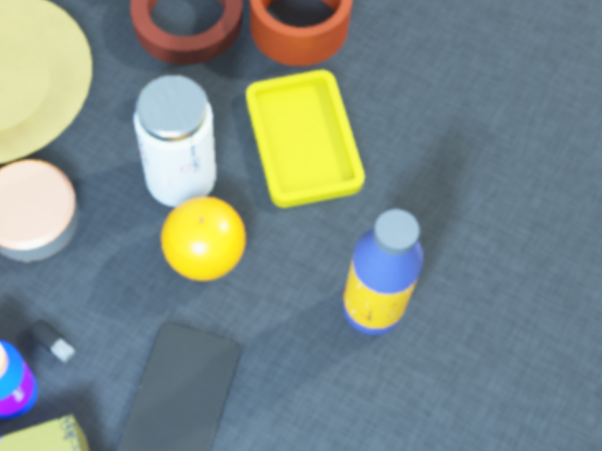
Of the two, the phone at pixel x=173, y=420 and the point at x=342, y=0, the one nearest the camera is the phone at pixel x=173, y=420.
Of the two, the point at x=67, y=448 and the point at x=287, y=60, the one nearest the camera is the point at x=67, y=448.
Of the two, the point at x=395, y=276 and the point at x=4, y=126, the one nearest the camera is the point at x=395, y=276.
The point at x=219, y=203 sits 83.9 cm from the camera.
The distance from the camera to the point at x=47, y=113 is 91.9 cm.
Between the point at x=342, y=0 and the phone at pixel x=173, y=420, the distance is 41.2 cm.
